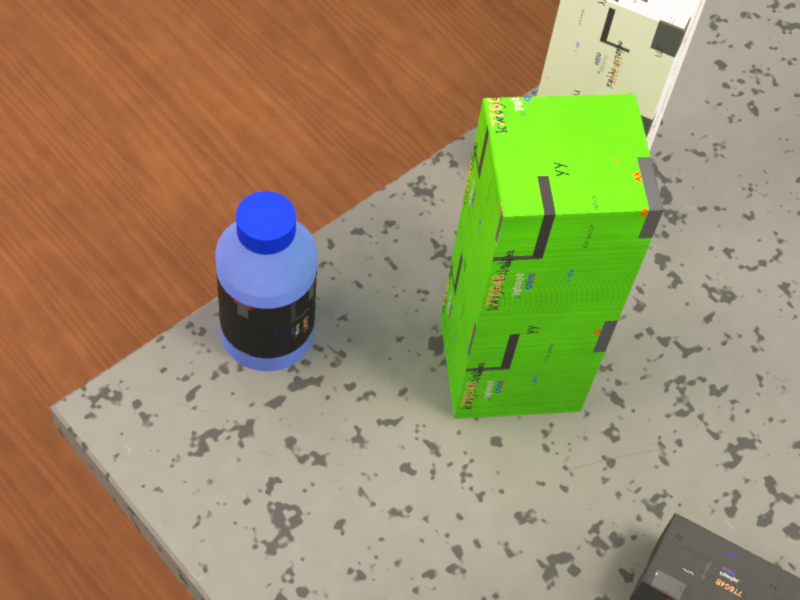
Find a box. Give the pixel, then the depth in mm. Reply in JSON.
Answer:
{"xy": [545, 250], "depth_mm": 626}

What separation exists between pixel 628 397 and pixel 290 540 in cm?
20.8

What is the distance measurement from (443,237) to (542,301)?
0.175m

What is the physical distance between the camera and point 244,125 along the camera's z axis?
170.5cm

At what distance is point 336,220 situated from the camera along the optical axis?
2.725 ft

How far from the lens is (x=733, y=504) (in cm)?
75.2

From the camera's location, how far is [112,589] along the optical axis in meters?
1.386

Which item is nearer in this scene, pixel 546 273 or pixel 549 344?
pixel 546 273

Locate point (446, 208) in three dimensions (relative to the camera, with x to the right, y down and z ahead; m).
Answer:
(0.028, -0.056, 0.841)

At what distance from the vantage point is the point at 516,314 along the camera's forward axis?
673 mm

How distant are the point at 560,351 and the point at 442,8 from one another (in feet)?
3.921

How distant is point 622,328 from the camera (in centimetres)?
80.6

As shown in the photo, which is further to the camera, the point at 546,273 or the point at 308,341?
the point at 308,341

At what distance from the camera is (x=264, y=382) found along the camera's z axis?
0.770 meters

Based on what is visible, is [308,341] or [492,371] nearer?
[492,371]

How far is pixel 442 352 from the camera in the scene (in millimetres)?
788

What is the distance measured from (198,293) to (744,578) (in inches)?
38.64

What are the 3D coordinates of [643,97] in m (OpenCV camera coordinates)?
(0.128, -0.106, 0.724)
